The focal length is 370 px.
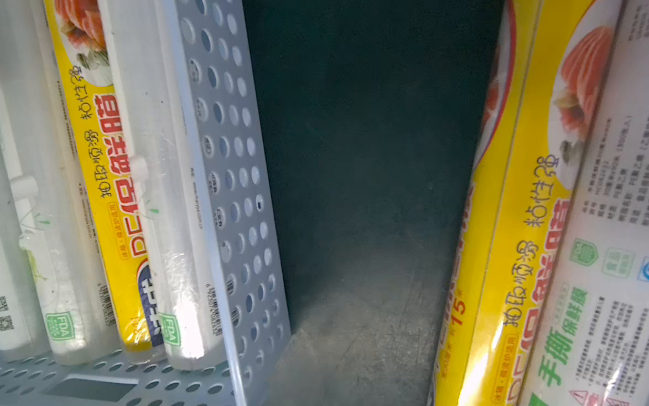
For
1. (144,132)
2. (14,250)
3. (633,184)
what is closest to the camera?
(633,184)

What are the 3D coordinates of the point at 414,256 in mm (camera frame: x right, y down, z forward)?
(50, 29, 217)

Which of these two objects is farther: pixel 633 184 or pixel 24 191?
pixel 24 191

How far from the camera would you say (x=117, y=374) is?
21.4 centimetres

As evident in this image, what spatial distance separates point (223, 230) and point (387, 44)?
0.125 meters

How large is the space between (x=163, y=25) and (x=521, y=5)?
15.7cm

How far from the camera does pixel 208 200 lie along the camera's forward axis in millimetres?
150

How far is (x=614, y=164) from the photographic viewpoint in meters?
0.153

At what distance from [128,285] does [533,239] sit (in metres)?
0.217

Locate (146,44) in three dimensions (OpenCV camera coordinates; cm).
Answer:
(-8.9, -7.3, 18.6)

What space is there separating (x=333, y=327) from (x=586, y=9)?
0.183 meters

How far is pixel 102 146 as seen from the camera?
0.207m

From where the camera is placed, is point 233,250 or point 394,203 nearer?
point 233,250

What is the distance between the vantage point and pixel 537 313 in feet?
0.561

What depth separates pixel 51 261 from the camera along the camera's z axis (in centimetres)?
22.4

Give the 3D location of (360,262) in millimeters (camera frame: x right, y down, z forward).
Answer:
(21, 34, 224)

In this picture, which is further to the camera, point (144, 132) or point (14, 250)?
point (14, 250)

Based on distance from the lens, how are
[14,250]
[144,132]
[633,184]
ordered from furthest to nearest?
1. [14,250]
2. [144,132]
3. [633,184]

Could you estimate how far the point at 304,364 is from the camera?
241 millimetres

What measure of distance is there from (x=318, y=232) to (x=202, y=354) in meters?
0.095

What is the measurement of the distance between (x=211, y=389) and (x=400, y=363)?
0.373 ft

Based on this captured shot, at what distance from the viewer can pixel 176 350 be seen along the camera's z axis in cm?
19.9

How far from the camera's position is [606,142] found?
155 mm
